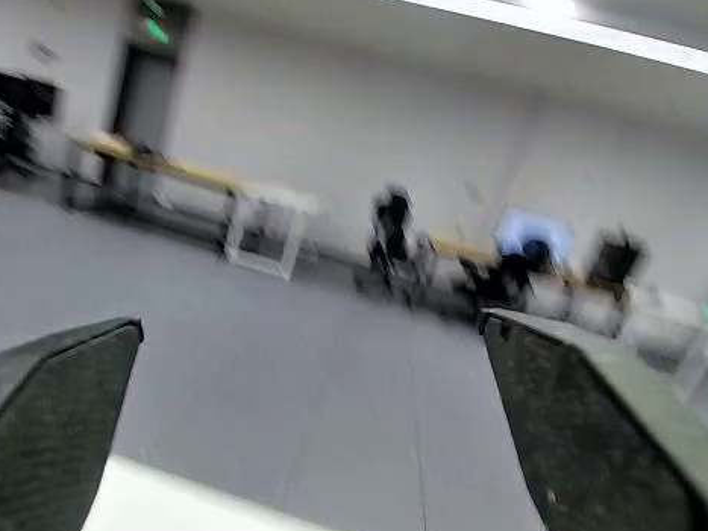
What's the camera's distance to point 614,472, in meters? Answer in JSON.
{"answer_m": 0.062}
depth from camera for point 23,419
Report lengths in meters. Answer in JSON.
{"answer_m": 0.060}
From the camera's point of view, is point 569,490 more than 0.2 metres away? Answer in JSON.
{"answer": false}
Distance of point 569,490 relative to point 35,452, in meters? Answer in JSON.
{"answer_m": 0.078}
